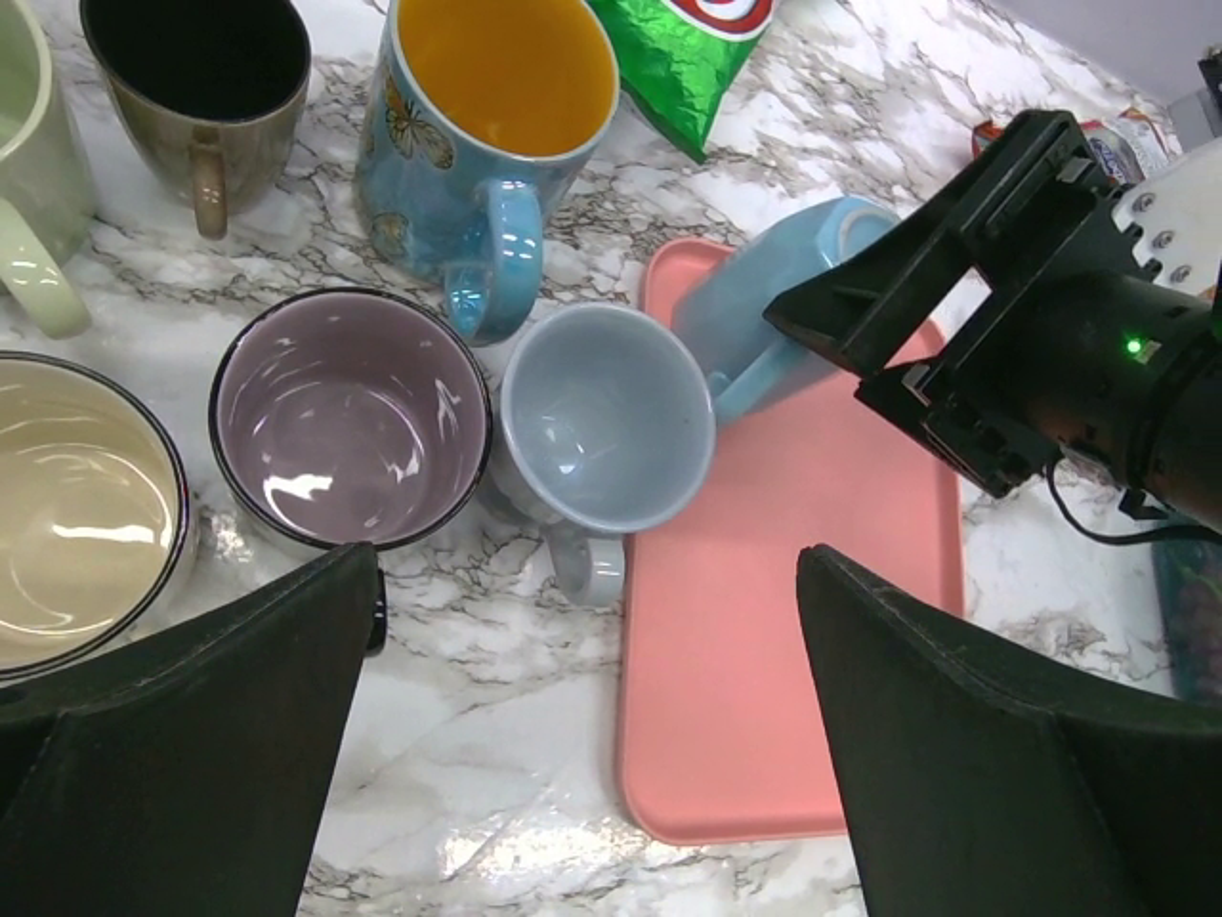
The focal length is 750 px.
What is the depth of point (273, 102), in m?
0.283
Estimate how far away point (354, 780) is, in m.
0.300
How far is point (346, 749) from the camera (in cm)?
30.0
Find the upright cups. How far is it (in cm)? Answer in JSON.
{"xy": [344, 411], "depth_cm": 31.9}
